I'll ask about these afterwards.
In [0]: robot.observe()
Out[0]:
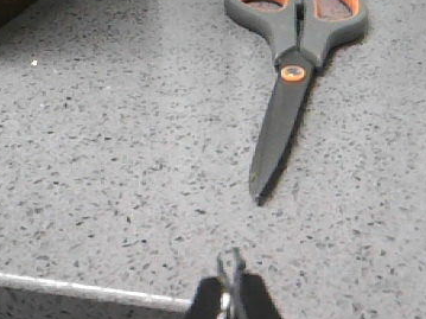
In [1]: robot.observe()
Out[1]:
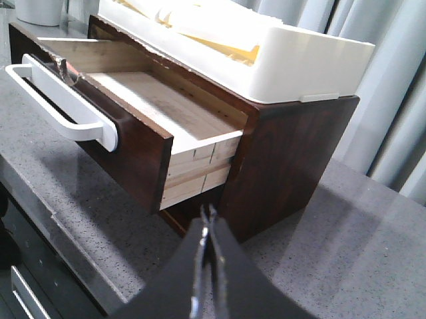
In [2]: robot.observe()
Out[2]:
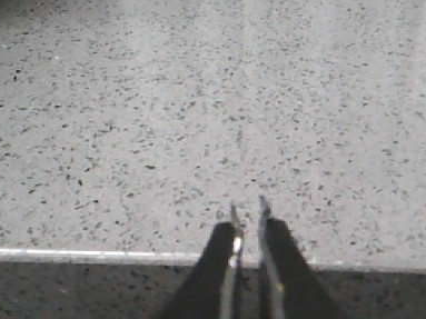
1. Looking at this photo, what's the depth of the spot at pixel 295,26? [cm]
About 27.3 centimeters.
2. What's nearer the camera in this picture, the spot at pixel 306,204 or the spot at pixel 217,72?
The spot at pixel 306,204.
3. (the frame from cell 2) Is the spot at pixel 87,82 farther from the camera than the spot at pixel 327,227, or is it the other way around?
The spot at pixel 87,82.
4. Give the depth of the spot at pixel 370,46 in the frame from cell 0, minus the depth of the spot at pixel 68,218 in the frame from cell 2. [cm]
11.5 centimeters.
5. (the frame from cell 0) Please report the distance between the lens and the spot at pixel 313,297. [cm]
About 17.2 centimeters.
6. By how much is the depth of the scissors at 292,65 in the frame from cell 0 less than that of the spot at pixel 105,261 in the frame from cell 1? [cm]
10.2 centimeters.
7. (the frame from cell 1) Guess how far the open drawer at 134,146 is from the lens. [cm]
About 28.9 centimeters.
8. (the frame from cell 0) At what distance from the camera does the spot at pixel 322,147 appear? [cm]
About 23.1 centimeters.
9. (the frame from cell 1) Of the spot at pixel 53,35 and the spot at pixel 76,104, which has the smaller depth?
The spot at pixel 76,104.
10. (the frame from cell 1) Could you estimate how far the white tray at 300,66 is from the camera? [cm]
About 34.3 centimeters.
